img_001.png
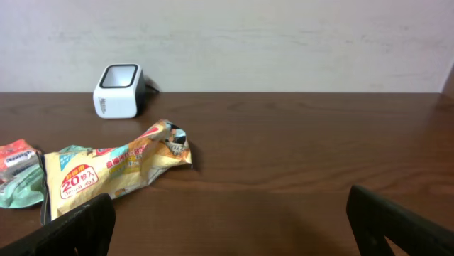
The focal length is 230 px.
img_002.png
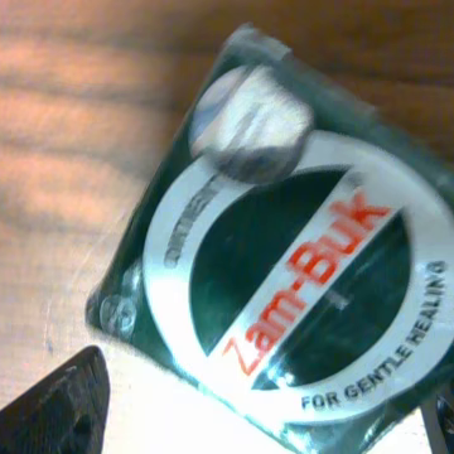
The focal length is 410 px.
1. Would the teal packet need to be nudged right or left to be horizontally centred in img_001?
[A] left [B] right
[B]
